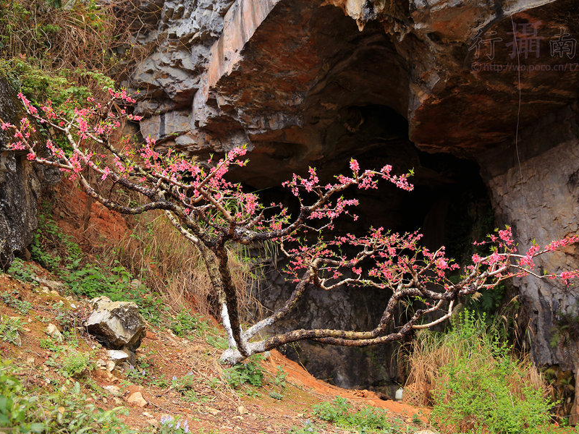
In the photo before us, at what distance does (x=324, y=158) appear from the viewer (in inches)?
237

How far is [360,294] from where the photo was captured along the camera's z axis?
7.59 meters

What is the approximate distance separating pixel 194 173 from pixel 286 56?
1.74m

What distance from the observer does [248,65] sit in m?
4.70

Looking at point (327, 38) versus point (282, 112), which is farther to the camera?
point (282, 112)

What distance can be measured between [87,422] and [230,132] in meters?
4.30

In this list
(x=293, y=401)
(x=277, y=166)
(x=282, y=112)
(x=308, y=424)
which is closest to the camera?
(x=308, y=424)

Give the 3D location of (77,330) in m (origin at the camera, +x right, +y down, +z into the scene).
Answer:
(-1.55, 0.83, 3.28)

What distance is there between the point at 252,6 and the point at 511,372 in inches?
166

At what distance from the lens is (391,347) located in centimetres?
728

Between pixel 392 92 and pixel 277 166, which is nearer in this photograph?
pixel 392 92

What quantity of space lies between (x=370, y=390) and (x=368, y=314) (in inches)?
49.2

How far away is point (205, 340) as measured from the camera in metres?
4.28

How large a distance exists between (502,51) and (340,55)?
1.66 meters

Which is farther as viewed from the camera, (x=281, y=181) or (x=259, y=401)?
(x=281, y=181)

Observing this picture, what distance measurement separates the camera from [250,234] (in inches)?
138

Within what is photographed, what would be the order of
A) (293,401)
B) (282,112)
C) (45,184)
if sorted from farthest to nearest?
(282,112)
(45,184)
(293,401)

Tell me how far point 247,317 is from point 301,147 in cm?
231

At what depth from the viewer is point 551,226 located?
427cm

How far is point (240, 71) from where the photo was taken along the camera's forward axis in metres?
4.78

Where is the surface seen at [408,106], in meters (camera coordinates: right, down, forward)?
(1.23, -1.14, 4.53)

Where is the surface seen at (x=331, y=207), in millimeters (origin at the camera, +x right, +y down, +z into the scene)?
(657, -154, 6948)

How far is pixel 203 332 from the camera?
14.7 feet
